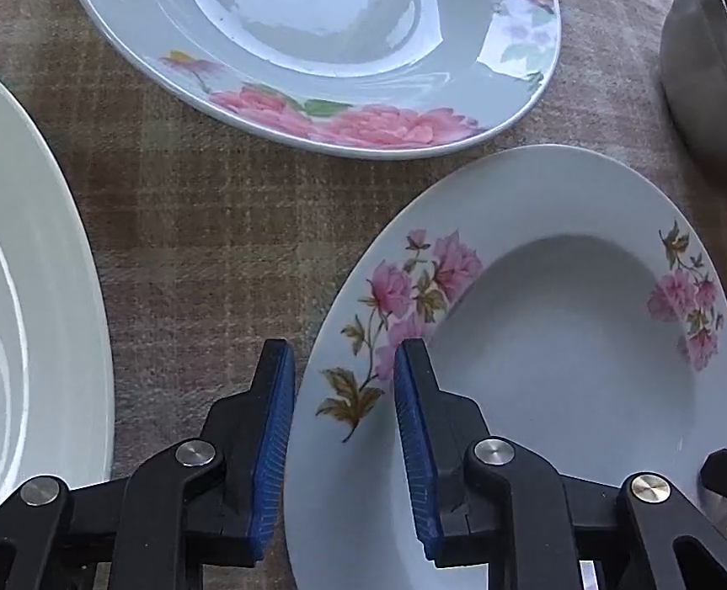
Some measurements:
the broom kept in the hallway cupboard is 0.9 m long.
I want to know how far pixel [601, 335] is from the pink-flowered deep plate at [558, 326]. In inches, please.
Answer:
0.9 inches
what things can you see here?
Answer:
there are some plates, a checked cloth, part of a grey metal-looking object and the gripper's fingers.
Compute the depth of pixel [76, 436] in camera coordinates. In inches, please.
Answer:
It's about 4.0 inches away.
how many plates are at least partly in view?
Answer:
there are three plates in view.
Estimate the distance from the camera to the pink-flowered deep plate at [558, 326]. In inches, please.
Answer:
Close to 6.8 inches.
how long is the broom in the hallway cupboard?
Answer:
0.9 m
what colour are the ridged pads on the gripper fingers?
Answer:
the ridged pads are blue.
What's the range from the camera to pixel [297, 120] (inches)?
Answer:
Roughly 4.9 inches from the viewpoint.
